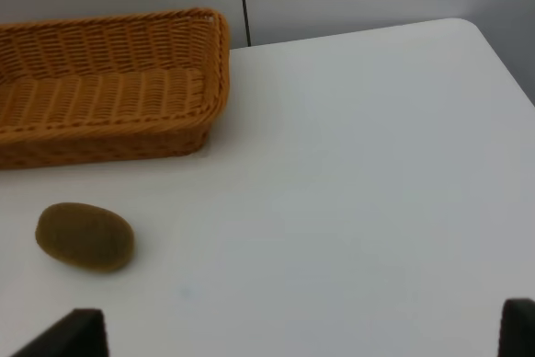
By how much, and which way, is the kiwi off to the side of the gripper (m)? 0.153 to the left
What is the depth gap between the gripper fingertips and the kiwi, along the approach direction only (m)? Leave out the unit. 0.286
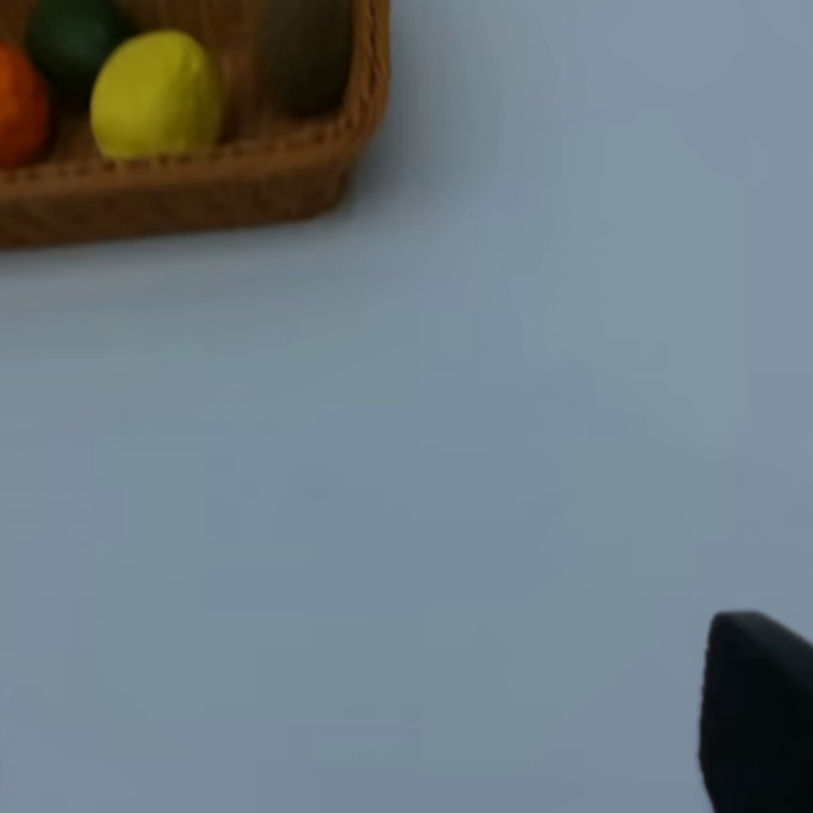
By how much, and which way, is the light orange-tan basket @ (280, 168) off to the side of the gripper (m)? 0.016 to the left
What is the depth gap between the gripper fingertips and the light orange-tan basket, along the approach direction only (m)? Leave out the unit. 0.377
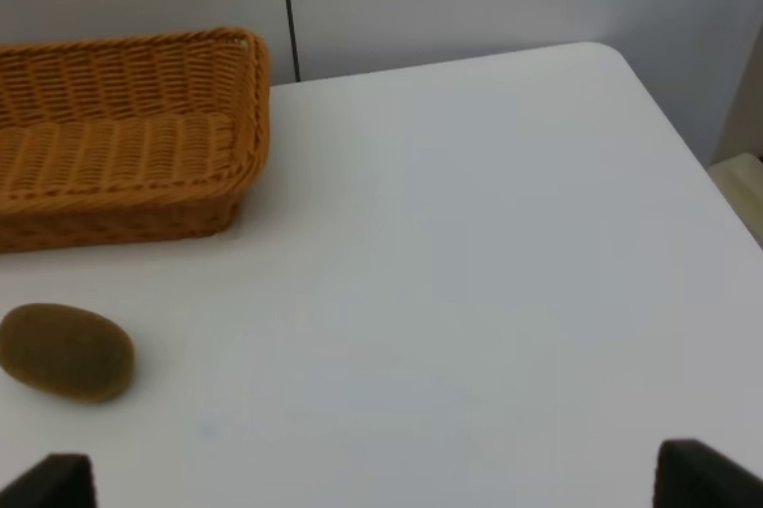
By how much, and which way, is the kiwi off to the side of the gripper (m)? 0.157 to the left
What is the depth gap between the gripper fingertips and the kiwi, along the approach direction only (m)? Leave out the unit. 0.286
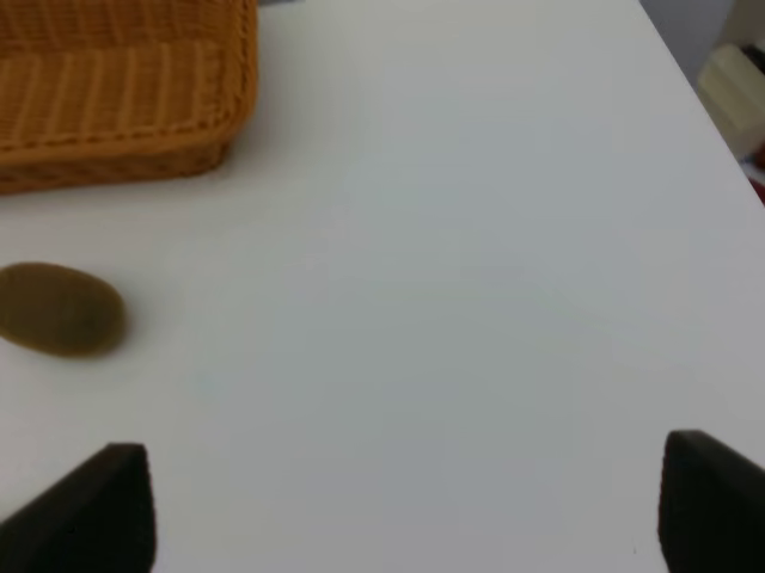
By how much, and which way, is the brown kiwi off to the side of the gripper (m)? 0.173 to the left
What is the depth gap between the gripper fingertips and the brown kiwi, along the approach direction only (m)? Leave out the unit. 0.253
